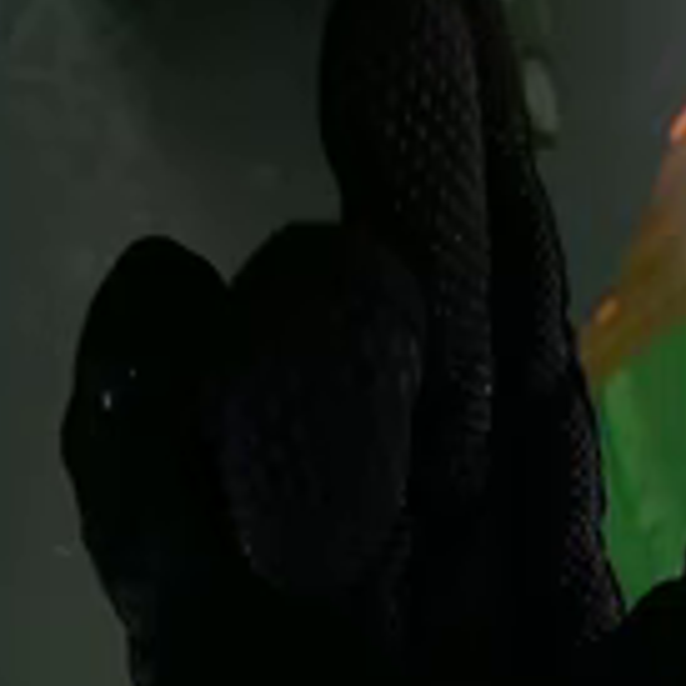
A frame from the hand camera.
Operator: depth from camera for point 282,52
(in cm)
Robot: It's about 12.9 centimetres away.
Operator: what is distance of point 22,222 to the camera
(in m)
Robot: Maybe 0.127 metres.
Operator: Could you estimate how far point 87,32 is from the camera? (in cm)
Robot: Roughly 10.9 centimetres from the viewpoint.
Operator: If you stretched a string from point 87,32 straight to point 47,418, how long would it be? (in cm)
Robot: It's about 8.1 centimetres.
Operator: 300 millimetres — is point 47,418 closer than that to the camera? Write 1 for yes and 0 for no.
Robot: 1
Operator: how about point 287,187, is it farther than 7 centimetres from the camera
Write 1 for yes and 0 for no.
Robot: 1
